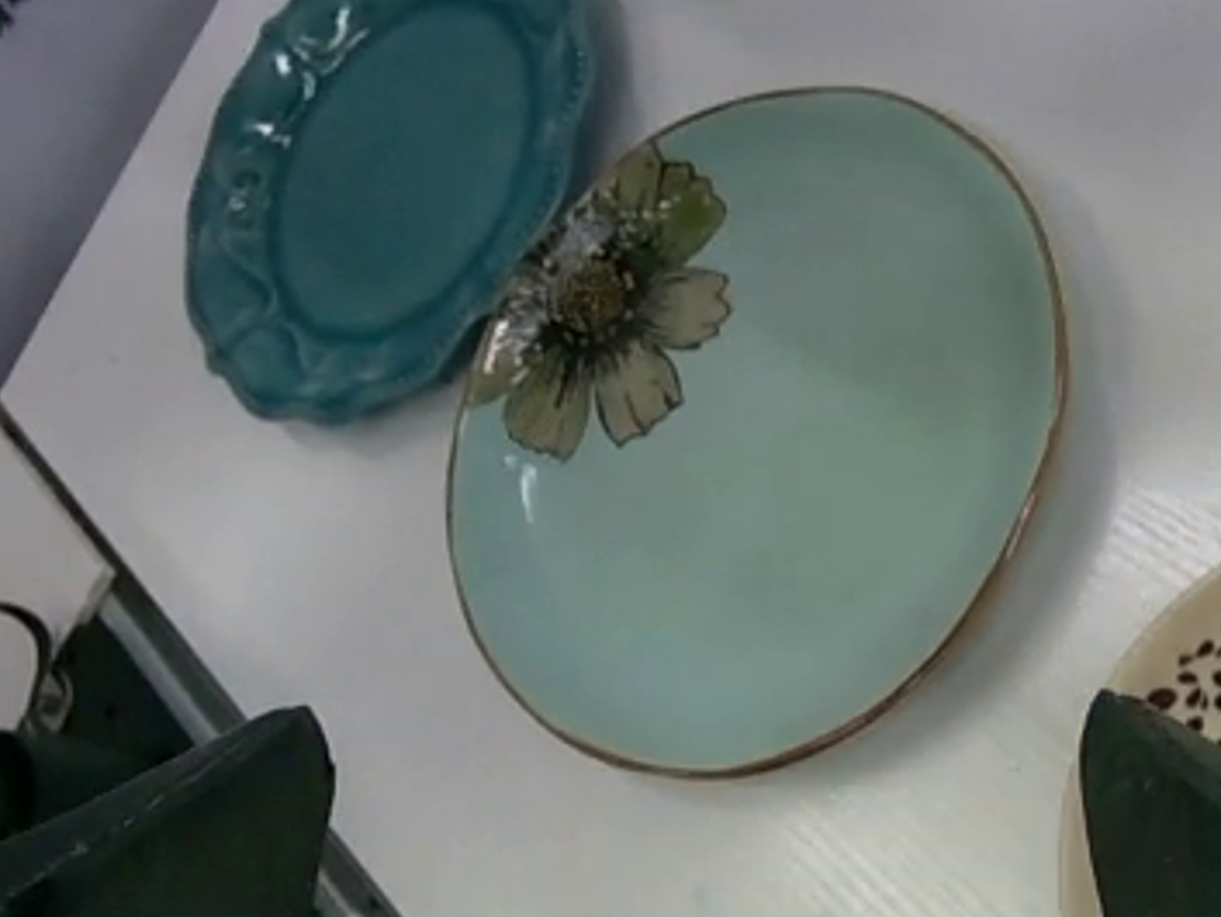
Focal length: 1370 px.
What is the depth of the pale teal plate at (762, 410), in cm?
37.1
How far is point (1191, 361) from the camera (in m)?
0.330
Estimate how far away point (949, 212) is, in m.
0.362
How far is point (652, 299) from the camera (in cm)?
41.8
